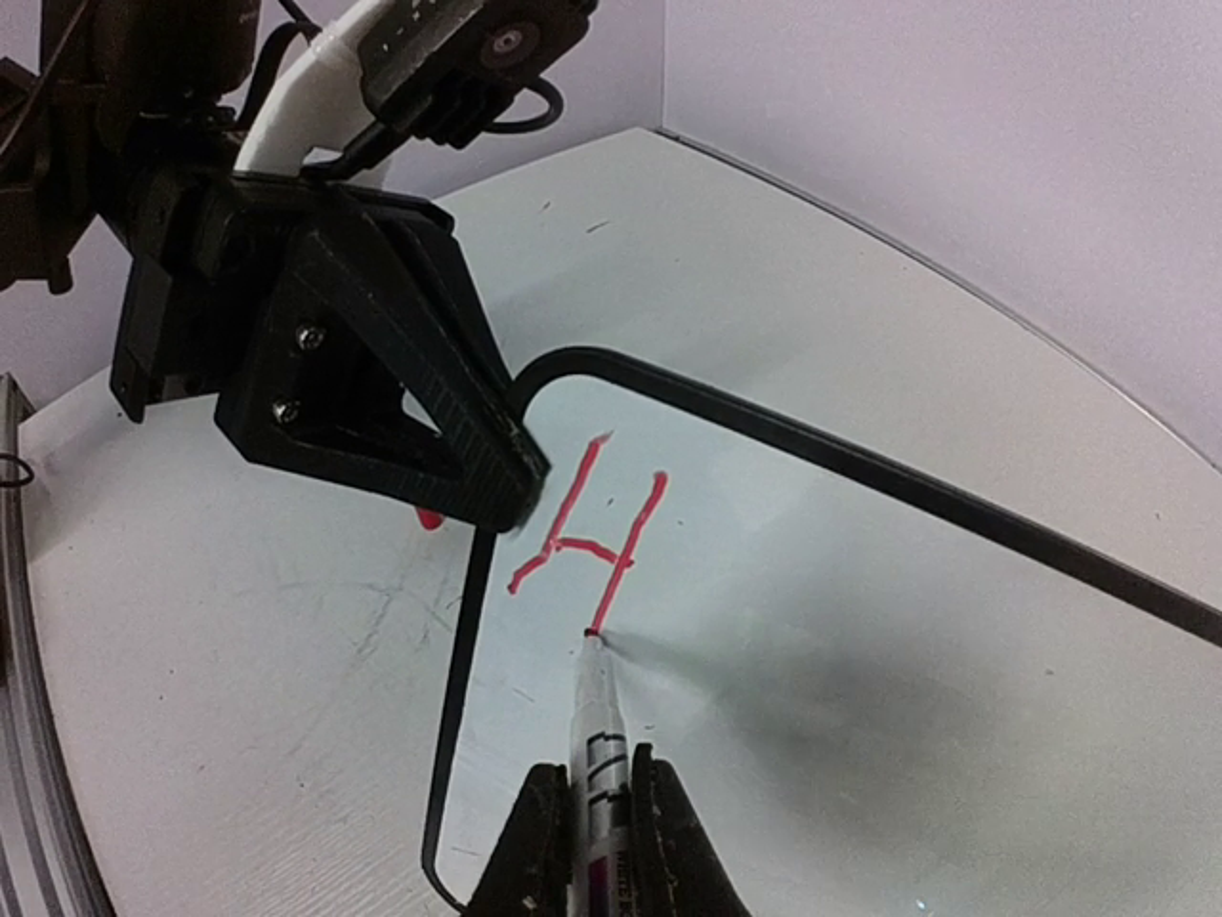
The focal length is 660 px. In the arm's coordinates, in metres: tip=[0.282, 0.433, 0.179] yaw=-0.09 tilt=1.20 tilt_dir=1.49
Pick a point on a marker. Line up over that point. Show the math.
Marker: at (600, 765)
Spot straight below the gripper: (613, 885)
Gap right in the image ~ -0.002 m
Gap up in the image ~ 0.002 m
Image right, in the arm's axes = (cos(yaw), sin(yaw)) = (cos(-0.09), sin(-0.09)) = (0.996, -0.090)
Image up, in the arm's axes = (-sin(yaw), cos(yaw)) = (0.090, 0.996)
Move = gap right * image right + gap up * image up = -0.002 * (0.996, -0.090) + 0.002 * (0.090, 0.996) = (-0.002, 0.002) m
Target = tip + move = (0.282, 0.433) + (-0.002, 0.002) = (0.280, 0.435) m
Distance to move = sqrt((-0.002)**2 + 0.002**2) = 0.003 m
Lined up before moving (within 0.02 m)? 0.003 < 0.02, so yes
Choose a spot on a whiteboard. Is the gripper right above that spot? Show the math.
Whiteboard: at (909, 721)
Spot straight below the gripper: (613, 885)
Gap right in the image ~ 0.060 m
Gap up in the image ~ 0.012 m
Image right, in the arm's axes = (cos(yaw), sin(yaw)) = (cos(-0.09), sin(-0.09)) = (0.996, -0.090)
Image up, in the arm's axes = (-sin(yaw), cos(yaw)) = (0.090, 0.996)
Move = gap right * image right + gap up * image up = 0.060 * (0.996, -0.090) + 0.012 * (0.090, 0.996) = (0.061, 0.007) m
Target = tip + move = (0.282, 0.433) + (0.061, 0.007) = (0.343, 0.440) m
Distance to move = sqrt(0.061**2 + 0.007**2) = 0.061 m
Lined up (within 0.02 m)? 0.061 >= 0.02, so no
